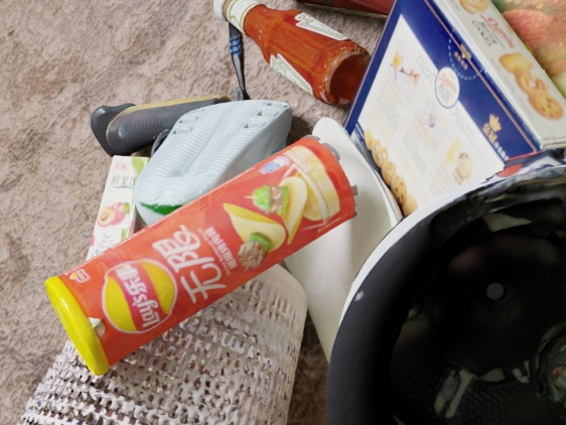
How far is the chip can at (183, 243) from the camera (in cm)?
63.1
